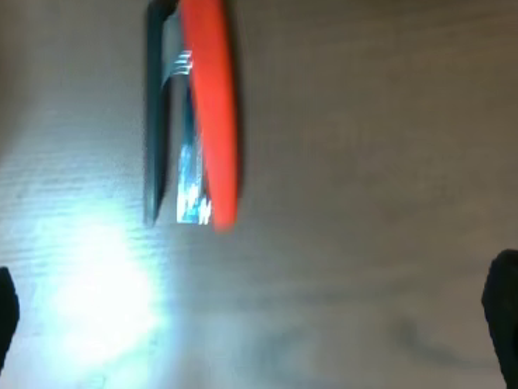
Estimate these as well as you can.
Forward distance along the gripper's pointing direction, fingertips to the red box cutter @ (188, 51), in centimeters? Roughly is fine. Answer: Along where the gripper points, the separation between its tips and the red box cutter @ (188, 51) is 10 cm.
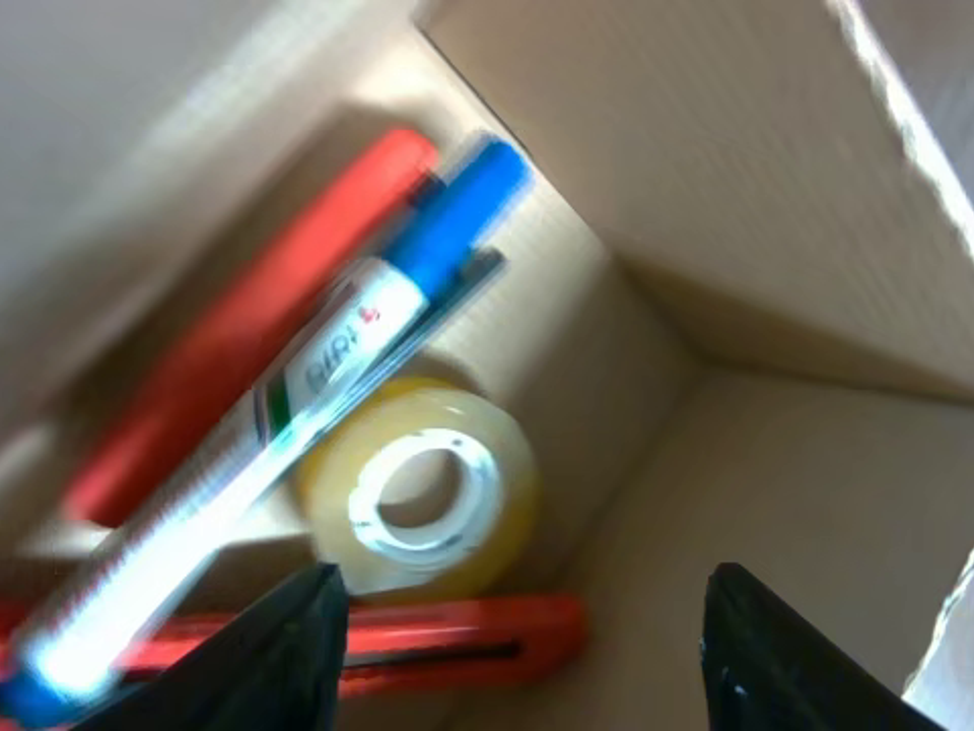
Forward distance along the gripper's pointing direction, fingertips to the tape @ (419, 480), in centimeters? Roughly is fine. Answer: Along where the gripper points, the separation between its tips and the tape @ (419, 480) is 6 cm.
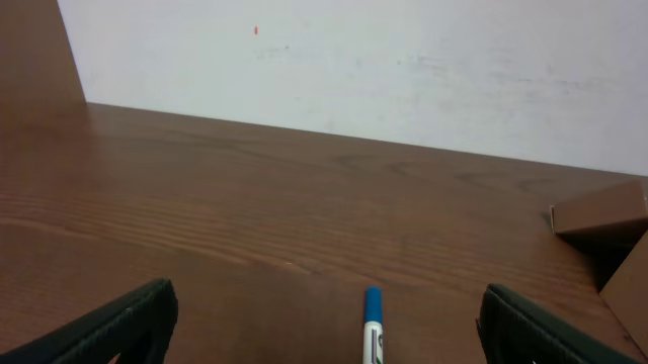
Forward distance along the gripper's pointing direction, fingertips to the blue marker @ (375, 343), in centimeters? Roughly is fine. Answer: Along where the gripper points, the separation between its tips and the blue marker @ (375, 343) is 10 cm.
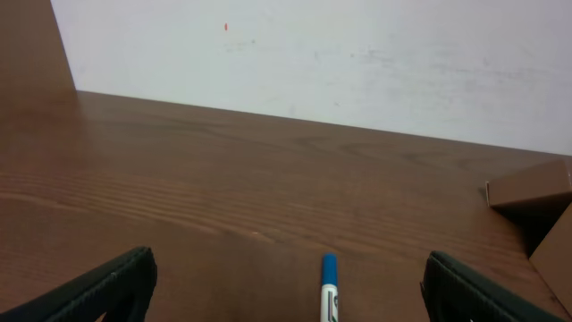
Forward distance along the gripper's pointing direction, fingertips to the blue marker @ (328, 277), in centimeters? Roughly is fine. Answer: Along where the gripper points, the separation between its tips and the blue marker @ (328, 277) is 12 cm.
